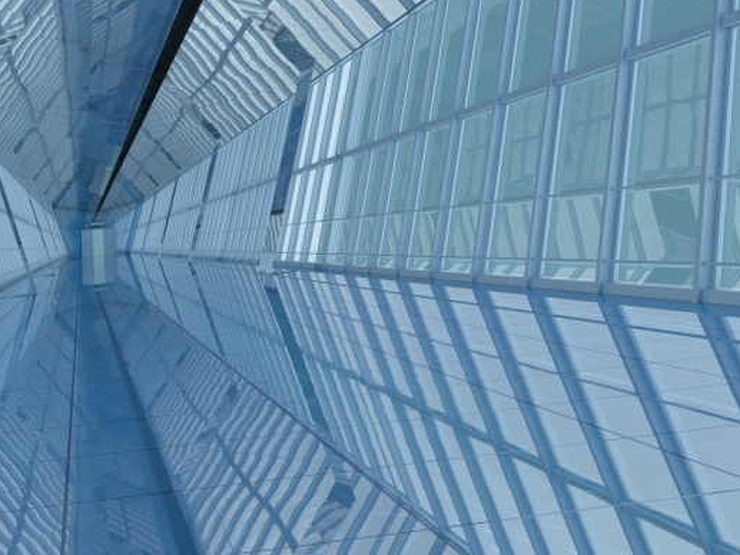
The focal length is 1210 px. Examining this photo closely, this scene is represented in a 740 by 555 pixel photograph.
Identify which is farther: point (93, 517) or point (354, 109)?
point (354, 109)

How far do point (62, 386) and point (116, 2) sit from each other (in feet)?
26.0

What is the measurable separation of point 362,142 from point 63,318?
24.8m

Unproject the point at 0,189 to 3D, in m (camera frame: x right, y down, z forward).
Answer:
(-7.59, -1.62, 25.68)

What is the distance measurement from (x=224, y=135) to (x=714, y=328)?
37.8 meters

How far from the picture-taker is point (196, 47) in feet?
62.2

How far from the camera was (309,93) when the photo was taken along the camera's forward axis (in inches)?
1050

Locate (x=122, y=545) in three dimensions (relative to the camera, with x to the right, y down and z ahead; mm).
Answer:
(-717, 722, 3941)

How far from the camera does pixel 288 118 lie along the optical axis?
3617 centimetres

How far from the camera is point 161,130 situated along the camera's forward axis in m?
34.5

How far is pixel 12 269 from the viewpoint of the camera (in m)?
25.4

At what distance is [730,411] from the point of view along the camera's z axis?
5427 mm

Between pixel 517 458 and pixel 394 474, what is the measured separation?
446 mm

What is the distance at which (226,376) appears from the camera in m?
8.07

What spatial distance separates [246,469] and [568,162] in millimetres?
28476

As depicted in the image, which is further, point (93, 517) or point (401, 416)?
point (401, 416)

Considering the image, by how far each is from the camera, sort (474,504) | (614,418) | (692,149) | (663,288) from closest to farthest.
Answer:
(474,504) → (614,418) → (663,288) → (692,149)

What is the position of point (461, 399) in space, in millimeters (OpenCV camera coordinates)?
(417, 519, 6317)

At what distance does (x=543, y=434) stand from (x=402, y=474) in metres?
0.80

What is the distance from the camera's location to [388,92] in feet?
127

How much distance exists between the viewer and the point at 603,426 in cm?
529

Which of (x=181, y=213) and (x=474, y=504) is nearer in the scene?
(x=474, y=504)

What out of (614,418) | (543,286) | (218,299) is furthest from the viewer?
(218,299)
